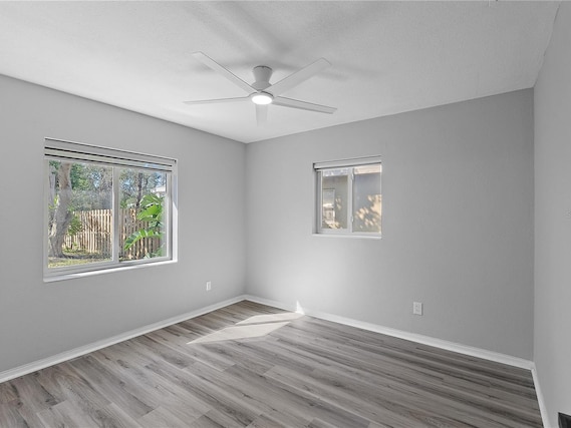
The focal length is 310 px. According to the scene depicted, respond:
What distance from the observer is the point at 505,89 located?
263 centimetres

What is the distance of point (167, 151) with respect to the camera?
353 cm

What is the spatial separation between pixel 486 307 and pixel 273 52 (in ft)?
9.17

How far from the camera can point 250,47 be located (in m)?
2.00

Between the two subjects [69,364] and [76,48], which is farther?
[69,364]

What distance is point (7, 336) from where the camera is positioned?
7.74ft

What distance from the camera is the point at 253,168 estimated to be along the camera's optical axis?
4509 millimetres

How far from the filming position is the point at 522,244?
2635 millimetres

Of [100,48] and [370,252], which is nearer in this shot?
[100,48]

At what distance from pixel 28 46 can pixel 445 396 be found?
12.2 ft

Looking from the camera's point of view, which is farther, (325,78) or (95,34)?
(325,78)

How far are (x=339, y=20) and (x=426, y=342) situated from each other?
2.95 m

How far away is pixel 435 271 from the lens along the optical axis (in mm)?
3039

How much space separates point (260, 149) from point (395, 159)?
1.95 metres

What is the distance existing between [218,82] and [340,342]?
2708mm

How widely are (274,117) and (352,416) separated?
2818 millimetres

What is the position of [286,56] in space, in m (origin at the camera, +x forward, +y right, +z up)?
(2.11, 0.01, 1.09)

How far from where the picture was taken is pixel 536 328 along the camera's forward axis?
247cm

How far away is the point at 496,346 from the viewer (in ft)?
9.00

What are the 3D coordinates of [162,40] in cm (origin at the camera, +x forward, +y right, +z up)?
(191, -78, 109)

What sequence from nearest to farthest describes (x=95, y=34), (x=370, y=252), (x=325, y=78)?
(x=95, y=34)
(x=325, y=78)
(x=370, y=252)

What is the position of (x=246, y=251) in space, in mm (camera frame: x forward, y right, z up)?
(4613, -594, -560)

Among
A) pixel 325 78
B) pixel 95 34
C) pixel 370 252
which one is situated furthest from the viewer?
pixel 370 252
